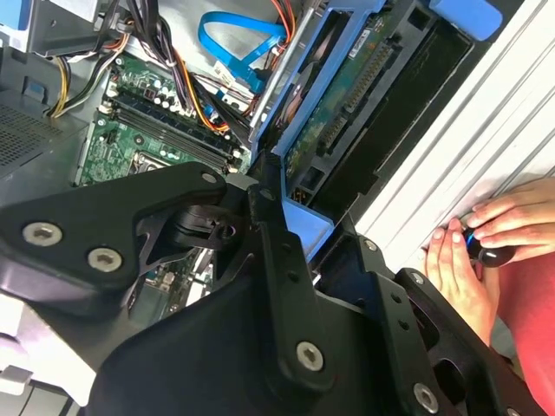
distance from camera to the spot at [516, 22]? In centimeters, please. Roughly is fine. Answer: Approximately 35 centimeters
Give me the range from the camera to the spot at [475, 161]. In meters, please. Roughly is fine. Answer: Approximately 0.43 meters
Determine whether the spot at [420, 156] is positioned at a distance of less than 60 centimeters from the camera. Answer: Yes
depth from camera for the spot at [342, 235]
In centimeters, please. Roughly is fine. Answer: Approximately 13 centimeters
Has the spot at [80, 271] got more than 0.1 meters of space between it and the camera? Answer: No
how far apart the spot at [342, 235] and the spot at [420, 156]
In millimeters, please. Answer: Approximately 338 millimeters
